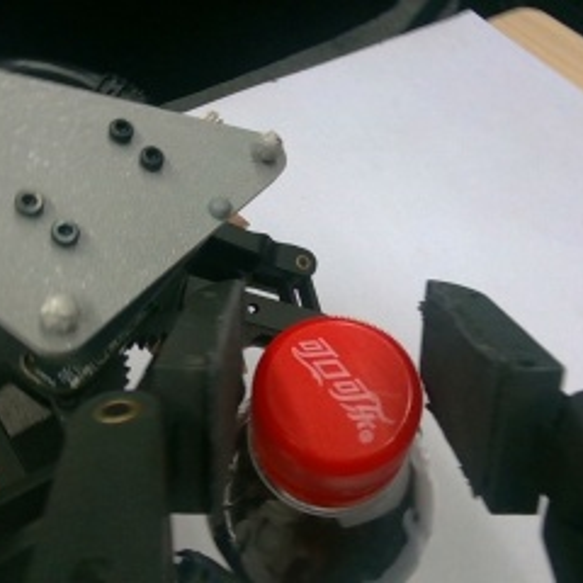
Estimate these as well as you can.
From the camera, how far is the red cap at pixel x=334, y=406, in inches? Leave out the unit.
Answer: 3.3
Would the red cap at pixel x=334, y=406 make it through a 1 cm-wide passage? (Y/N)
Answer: N
